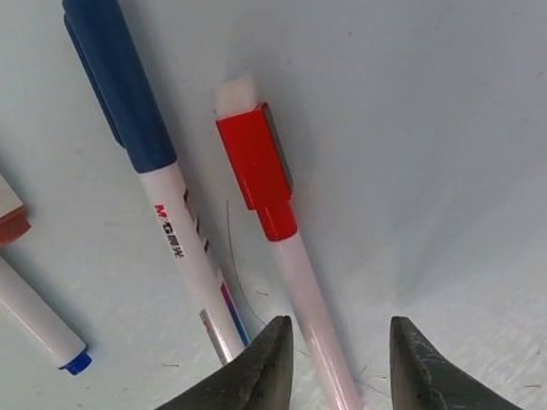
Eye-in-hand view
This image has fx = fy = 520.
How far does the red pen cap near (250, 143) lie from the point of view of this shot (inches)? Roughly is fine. The camera is 5in from the red pen cap near (250, 143).
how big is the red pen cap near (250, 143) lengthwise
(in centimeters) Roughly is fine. It measures roughly 3cm.
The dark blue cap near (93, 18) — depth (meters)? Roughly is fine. 0.11m, roughly.
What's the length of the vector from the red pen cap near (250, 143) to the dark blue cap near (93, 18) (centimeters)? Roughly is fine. Best guess: 4cm.
